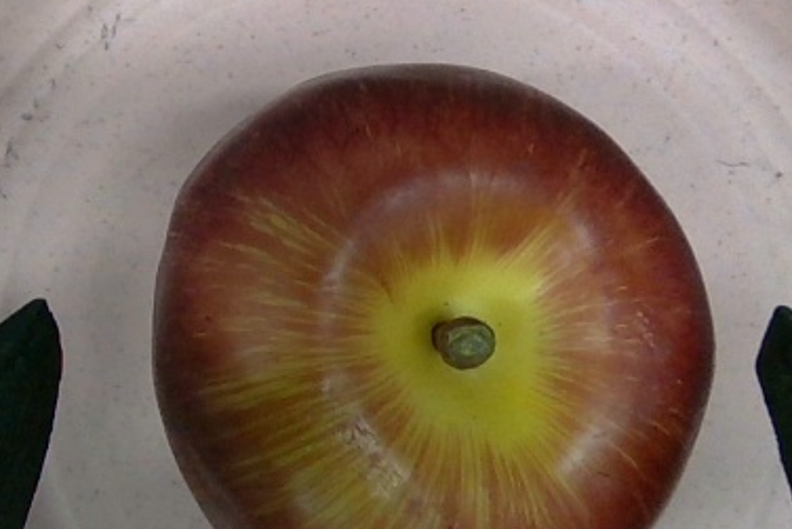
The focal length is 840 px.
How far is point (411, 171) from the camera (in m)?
0.102
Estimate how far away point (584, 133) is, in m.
0.109
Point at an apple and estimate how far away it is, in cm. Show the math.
Pixel: (437, 348)
Edge pixels: (154, 355), (713, 355)
Span in the image = 713 - 154 = 559 px
Real span ≈ 7.0 cm
Distance = focal length * real span / span in the image = 840 * 7.0 / 559 = 10.5 cm
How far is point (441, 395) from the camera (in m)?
0.097
